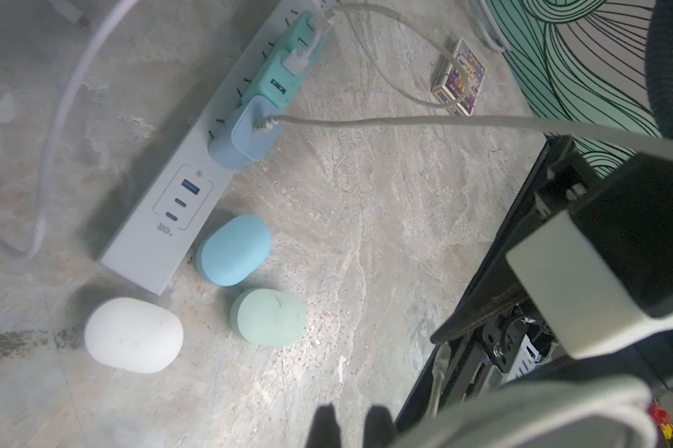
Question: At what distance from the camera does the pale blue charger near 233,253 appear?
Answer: About 30.2cm

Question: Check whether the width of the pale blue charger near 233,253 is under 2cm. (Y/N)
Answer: N

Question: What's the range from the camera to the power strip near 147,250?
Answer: About 26.4cm

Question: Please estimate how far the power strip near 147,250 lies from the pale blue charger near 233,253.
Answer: About 6.1cm

